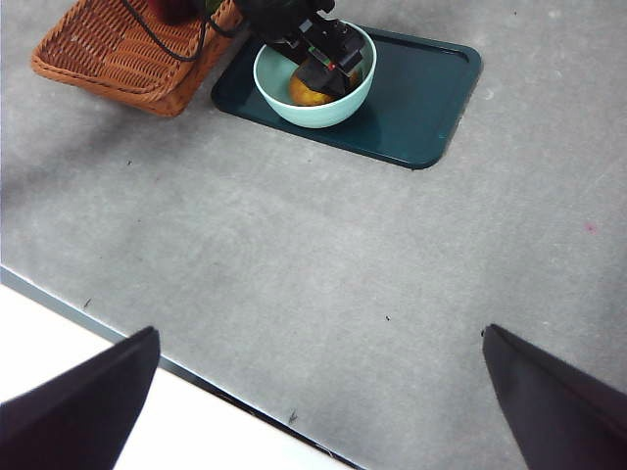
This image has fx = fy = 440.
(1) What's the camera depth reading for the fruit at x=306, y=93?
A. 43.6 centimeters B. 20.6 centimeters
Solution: A.
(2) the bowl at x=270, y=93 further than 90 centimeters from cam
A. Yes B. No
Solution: B.
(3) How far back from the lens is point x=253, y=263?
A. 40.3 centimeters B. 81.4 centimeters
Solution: A.
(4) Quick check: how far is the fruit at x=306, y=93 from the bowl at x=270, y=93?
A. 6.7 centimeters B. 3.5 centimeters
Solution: B.
